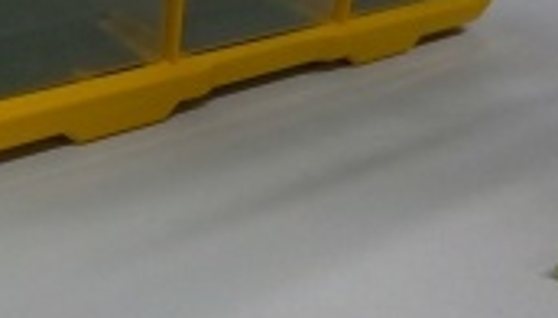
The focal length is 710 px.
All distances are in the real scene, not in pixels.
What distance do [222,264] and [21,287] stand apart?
77mm

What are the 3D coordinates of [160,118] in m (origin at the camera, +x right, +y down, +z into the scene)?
(-0.061, -0.020, 0.356)

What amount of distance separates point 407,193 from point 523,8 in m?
0.30

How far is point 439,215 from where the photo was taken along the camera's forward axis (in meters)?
0.33

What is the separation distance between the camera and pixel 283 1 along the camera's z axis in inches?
15.71

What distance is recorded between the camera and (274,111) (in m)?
0.39

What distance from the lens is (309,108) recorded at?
394 mm

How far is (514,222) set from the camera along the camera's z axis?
0.33 m

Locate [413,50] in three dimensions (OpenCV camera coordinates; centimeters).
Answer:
(8.4, -6.9, 48.6)

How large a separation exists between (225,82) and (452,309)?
0.17 m

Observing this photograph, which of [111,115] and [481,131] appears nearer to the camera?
[111,115]

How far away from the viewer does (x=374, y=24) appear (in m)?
0.45

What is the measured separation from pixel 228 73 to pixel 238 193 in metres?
0.09

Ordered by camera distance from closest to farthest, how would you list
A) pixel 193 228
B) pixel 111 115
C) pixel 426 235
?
pixel 193 228 < pixel 426 235 < pixel 111 115

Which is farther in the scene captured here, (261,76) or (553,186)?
(261,76)

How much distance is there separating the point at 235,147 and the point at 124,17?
0.265 ft

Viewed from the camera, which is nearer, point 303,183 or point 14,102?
point 14,102

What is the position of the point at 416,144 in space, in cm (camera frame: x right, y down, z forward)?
(6.7, -0.6, 37.6)

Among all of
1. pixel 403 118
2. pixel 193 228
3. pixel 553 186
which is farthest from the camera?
pixel 403 118

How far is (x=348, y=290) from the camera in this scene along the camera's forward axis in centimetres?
27.0

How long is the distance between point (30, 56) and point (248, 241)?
0.13 metres

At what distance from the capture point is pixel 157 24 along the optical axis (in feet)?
1.12

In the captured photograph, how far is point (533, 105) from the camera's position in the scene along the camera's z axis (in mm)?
436
